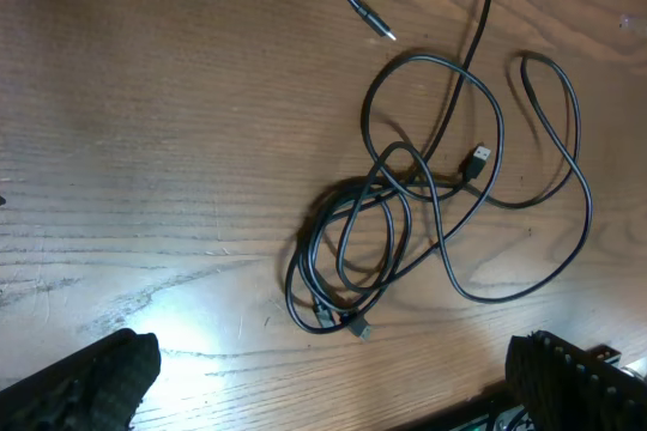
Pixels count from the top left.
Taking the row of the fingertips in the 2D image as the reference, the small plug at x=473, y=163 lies above it.
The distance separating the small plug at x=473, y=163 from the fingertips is 28 centimetres.
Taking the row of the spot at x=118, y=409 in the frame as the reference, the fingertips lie above it.
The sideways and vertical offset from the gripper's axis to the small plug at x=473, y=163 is 12 centimetres right and 3 centimetres down.
